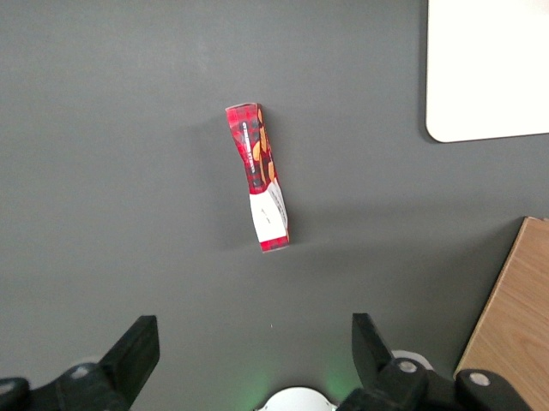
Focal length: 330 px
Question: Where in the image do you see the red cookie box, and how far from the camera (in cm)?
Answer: (260,179), 48.5 centimeters

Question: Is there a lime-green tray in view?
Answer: no

